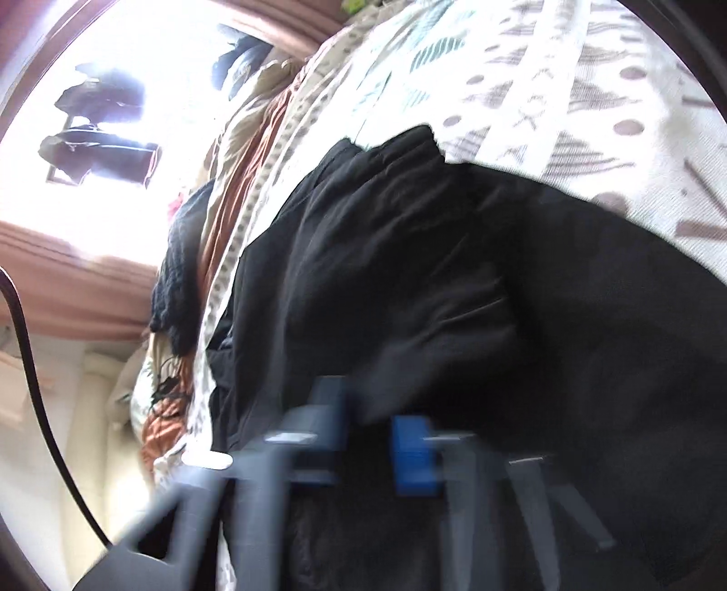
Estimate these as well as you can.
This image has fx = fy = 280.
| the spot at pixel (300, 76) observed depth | 50.5 cm. |
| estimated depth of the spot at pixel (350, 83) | 29.6 cm. |
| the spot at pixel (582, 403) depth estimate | 6.9 cm. |
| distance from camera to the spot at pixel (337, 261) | 13.0 cm. |
